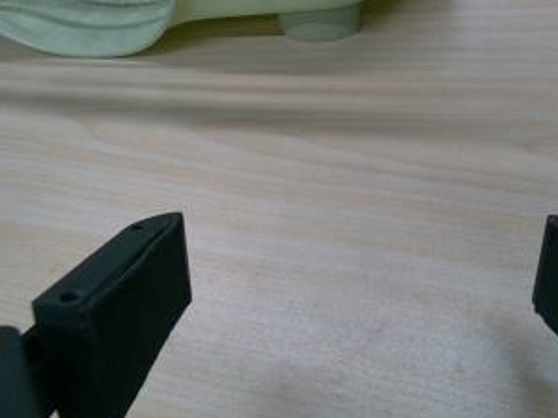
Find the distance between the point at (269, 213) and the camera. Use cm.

16 cm

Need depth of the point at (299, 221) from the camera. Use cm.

15 cm

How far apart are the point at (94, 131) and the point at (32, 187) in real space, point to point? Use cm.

4 cm

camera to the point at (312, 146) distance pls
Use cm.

17 cm

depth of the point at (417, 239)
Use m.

0.14 m

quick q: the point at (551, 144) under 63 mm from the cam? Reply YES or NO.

NO

